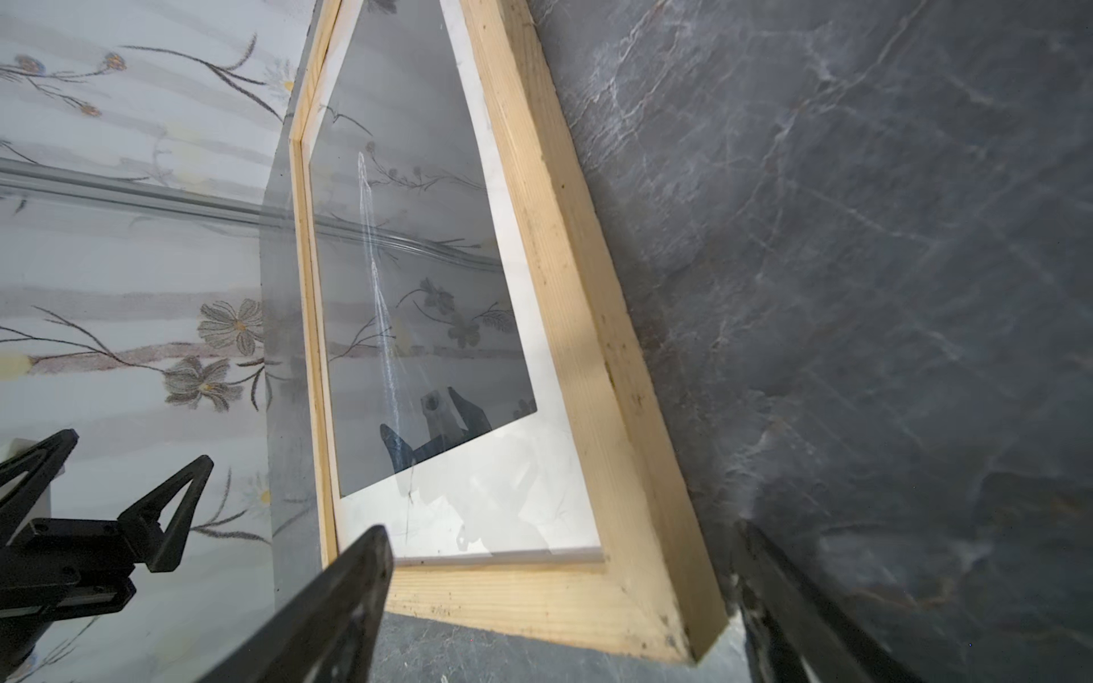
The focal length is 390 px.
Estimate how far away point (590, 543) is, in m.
0.125
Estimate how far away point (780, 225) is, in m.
0.095
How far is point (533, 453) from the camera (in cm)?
14.6
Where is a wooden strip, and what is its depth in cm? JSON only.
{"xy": [654, 548], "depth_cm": 9.9}
